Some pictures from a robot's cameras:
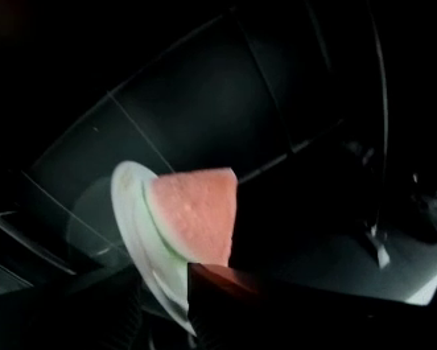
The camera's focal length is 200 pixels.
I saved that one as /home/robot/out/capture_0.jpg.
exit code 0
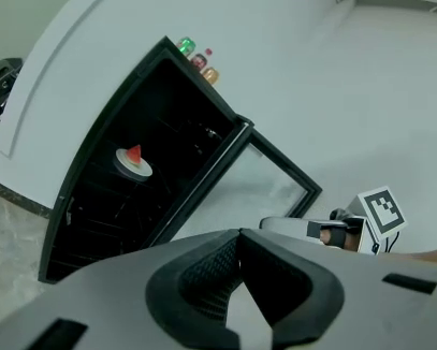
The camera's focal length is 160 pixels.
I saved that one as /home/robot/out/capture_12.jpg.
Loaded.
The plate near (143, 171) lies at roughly 23.9 in from the camera.
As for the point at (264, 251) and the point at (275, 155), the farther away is the point at (275, 155).
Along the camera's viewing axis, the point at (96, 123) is 13.4 in out.
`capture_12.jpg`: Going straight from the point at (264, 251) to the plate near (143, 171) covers 24.1 in.
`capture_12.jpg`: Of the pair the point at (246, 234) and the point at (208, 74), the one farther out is the point at (208, 74).
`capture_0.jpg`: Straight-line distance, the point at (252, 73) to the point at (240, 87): 1.1 in.
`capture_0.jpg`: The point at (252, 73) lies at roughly 11.2 in from the camera.
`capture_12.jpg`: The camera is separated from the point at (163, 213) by 24.4 in.
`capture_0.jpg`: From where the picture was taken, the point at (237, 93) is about 11.7 in away.
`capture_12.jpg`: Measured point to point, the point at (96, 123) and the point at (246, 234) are 16.6 in apart.
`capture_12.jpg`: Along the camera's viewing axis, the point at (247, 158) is 23.5 in out.
